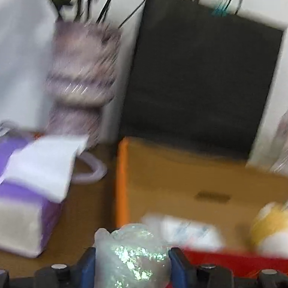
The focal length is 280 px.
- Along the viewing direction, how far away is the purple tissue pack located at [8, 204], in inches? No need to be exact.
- 9 in
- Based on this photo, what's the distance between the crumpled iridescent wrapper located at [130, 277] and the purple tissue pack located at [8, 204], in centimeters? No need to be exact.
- 15 cm
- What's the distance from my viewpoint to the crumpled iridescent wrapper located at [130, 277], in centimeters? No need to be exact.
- 12 cm
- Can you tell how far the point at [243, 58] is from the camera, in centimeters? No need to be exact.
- 47 cm
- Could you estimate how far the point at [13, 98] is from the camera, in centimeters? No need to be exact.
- 60 cm
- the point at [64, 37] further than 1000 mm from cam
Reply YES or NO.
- NO
